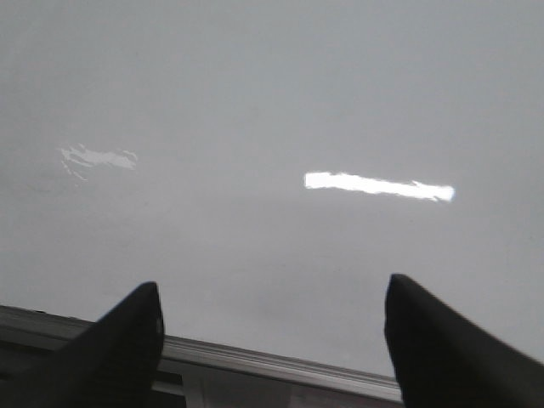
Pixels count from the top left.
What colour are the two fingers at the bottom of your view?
They are black.

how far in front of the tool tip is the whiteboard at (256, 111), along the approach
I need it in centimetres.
~25.7 cm

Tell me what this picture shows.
It shows a shiny, pale, blank surface with a metallic edge and light reflections, seen past two dark gripper fingers.

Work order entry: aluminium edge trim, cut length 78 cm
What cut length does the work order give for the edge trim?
78 cm

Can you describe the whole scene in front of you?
A smooth, glossy, pale grey-white surface fills most of my view, with a bright streak of reflected light right of centre and a fainter one on the left. A metallic strip runs along its lower edge, sloping slightly down to the right. Two dark, blurry gripper fingers reach in from the bottom corners.

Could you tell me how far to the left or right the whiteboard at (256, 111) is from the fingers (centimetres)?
left: 1.3 cm

